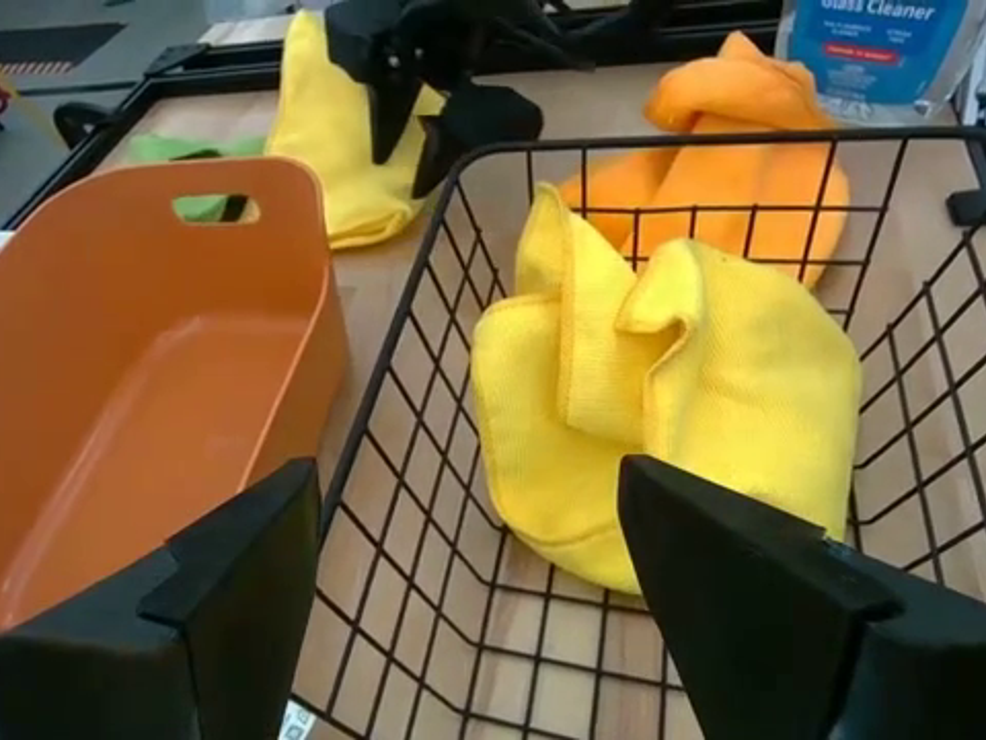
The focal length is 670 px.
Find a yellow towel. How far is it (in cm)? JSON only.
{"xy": [683, 362], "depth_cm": 25.9}
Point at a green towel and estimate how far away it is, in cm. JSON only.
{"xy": [196, 212], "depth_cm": 43.1}
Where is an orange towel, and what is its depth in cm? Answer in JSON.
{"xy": [734, 93], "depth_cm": 39.9}
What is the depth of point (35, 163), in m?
2.858
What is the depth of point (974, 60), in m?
0.423
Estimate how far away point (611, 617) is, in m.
0.296
